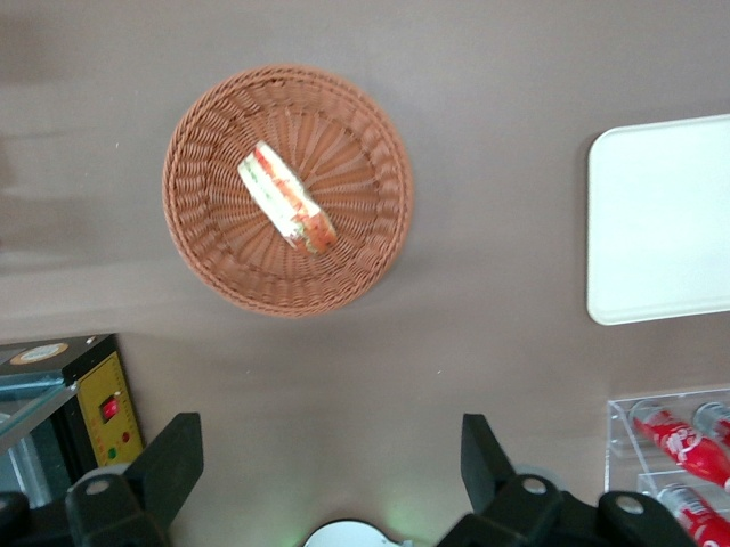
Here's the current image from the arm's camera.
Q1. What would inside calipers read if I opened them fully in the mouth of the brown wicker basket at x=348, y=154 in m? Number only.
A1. 0.275

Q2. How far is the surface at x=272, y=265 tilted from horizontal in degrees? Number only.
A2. 4

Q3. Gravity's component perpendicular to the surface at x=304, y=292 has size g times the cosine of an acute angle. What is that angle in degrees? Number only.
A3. 57

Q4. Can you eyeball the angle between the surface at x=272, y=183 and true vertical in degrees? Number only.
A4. 46

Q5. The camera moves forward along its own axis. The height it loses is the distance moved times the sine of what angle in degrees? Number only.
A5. 76

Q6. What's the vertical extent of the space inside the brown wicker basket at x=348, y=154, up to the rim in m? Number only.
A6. 0.045

